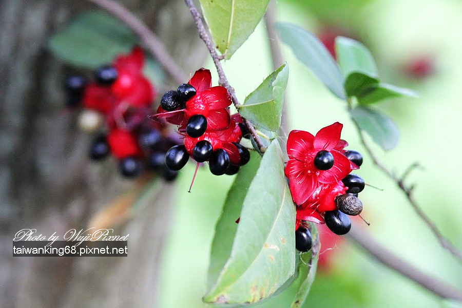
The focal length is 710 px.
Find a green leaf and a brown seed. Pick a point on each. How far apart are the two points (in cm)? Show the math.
Green leaf: pixel (260, 238), depth ≈ 20.1 cm
Brown seed: pixel (349, 204), depth ≈ 23.3 cm
Gap across the image ≈ 3.1 cm
Depth gap = 23.3 - 20.1 = 3.2 cm
Total distance = sqrt(gap across the image^2 + depth gap^2) = sqrt(3.1^2 + 3.2^2) = 4.5 cm
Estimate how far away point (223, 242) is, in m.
0.262
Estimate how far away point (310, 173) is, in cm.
23.8
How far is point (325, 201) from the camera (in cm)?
23.7
